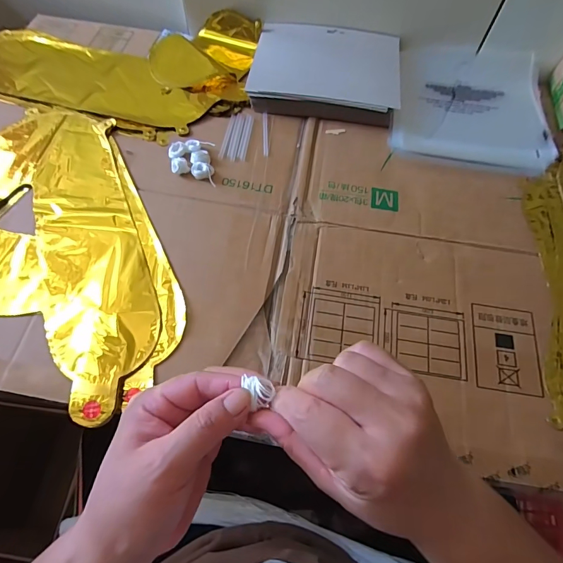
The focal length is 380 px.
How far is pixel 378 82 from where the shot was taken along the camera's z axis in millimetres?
530

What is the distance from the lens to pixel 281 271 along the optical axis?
419mm

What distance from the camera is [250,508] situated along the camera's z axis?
477 mm

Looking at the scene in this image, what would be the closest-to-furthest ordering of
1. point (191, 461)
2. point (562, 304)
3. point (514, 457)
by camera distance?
point (191, 461)
point (514, 457)
point (562, 304)

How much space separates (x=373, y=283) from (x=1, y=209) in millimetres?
438

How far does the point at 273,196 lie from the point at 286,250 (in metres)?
0.079

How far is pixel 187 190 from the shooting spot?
46.5cm

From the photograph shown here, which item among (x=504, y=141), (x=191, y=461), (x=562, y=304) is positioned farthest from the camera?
(x=504, y=141)

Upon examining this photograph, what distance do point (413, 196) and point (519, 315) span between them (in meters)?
0.183

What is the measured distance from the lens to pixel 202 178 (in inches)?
18.46

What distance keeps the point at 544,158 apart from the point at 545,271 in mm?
174

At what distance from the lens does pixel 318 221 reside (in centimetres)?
45.0

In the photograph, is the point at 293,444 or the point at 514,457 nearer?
the point at 293,444

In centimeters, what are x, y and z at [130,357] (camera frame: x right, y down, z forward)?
(-14.5, 7.3, 36.3)

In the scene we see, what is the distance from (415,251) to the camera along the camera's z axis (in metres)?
0.436

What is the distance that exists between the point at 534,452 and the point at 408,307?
0.173 metres

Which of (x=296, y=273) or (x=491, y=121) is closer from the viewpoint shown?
(x=296, y=273)

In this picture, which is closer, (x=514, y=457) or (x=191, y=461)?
(x=191, y=461)

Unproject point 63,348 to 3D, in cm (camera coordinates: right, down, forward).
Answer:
(-21.3, 6.5, 36.7)

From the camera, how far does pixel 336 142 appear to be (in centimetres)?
51.6

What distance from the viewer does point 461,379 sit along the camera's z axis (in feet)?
1.231

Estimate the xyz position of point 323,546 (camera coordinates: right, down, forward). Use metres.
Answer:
(0.050, 0.313, 0.445)

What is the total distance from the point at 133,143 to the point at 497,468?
0.553 metres
